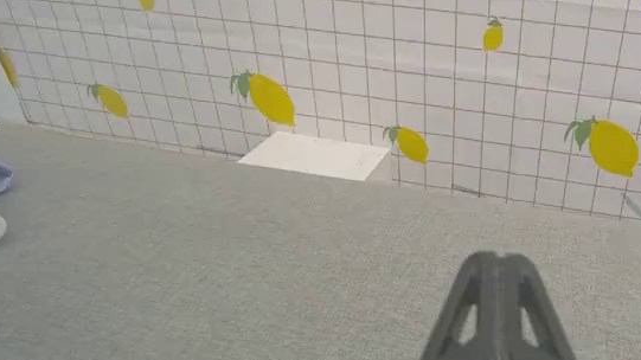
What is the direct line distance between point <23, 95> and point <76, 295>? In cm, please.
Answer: Approx. 99.1cm
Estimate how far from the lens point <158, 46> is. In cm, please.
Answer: Approx. 105.0cm
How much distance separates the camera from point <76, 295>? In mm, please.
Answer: Approx. 360mm
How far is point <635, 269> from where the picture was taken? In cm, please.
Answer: Approx. 32.6cm
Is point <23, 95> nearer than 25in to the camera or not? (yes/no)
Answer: No
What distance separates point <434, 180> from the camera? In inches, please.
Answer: Approx. 36.1in
